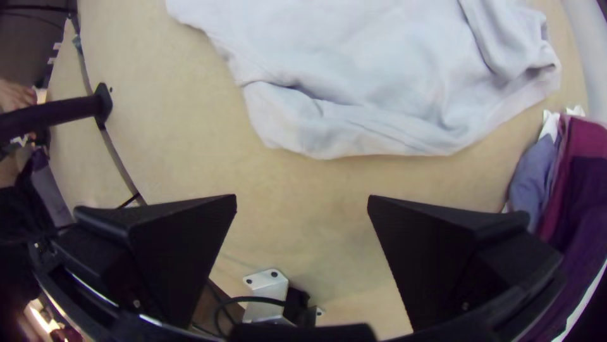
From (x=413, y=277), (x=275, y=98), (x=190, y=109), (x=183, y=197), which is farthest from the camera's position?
(x=183, y=197)

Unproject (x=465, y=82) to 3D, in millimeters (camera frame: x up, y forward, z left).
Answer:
(59, 155, -150)

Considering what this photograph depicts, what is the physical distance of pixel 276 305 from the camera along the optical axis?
17.6 cm

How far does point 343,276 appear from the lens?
0.21 metres

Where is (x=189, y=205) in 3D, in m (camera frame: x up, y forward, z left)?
(-0.022, 0.069, 0.041)

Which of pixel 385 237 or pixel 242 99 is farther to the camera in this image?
pixel 242 99

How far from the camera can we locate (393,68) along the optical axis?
0.16 m

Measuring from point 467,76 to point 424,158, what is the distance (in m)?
0.09

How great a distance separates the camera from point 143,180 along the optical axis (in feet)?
0.68

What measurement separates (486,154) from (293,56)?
0.709 feet

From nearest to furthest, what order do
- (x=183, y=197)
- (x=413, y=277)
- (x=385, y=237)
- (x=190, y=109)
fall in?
1. (x=413, y=277)
2. (x=385, y=237)
3. (x=190, y=109)
4. (x=183, y=197)

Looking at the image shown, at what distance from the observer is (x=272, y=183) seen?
0.19 meters

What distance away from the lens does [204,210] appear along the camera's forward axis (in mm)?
75

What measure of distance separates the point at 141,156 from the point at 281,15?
21.2 centimetres

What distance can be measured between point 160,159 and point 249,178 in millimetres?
107

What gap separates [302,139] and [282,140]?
0.052 feet

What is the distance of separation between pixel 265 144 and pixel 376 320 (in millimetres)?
309

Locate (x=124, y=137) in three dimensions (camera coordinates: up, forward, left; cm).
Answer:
(1.0, 19.7, 21.8)

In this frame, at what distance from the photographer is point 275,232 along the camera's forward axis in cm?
20.5

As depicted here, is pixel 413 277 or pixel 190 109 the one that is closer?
pixel 413 277

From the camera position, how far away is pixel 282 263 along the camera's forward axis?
21.5 centimetres

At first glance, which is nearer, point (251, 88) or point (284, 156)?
point (251, 88)

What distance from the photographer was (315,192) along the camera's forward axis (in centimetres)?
19.1
